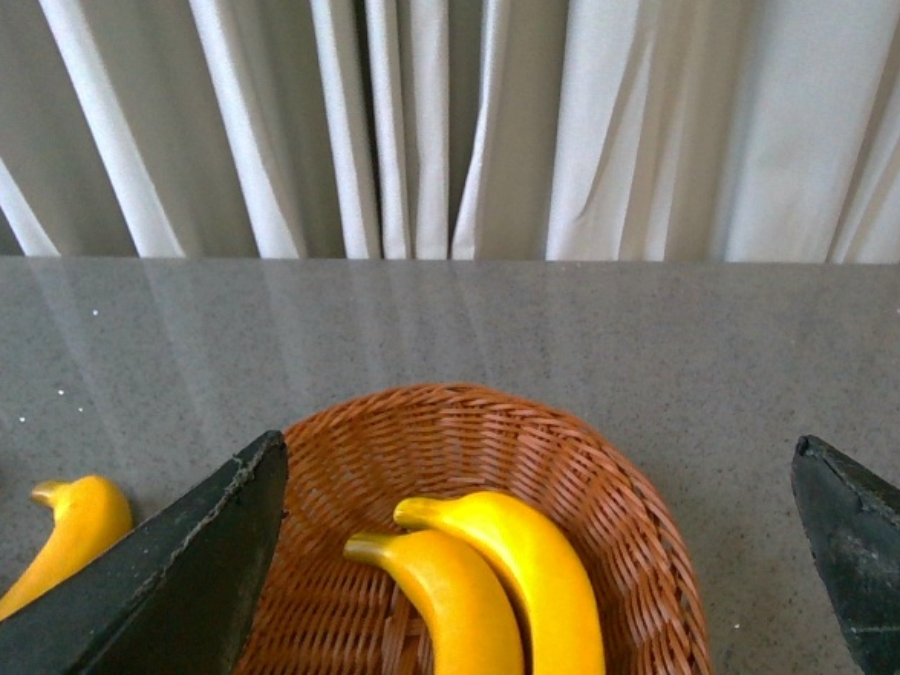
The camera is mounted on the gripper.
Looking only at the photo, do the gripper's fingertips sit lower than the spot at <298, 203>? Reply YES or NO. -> YES
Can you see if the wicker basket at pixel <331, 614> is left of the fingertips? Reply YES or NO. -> YES
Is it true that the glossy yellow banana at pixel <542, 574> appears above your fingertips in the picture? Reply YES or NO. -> NO
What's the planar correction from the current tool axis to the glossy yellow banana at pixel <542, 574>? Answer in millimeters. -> Right 16 millimeters and down 172 millimeters
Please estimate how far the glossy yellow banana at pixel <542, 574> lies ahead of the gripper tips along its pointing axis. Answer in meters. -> 0.105 meters
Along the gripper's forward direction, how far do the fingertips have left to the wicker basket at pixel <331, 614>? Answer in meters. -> 0.112 meters
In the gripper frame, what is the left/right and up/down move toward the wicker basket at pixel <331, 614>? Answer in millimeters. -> Left 88 millimeters and down 213 millimeters
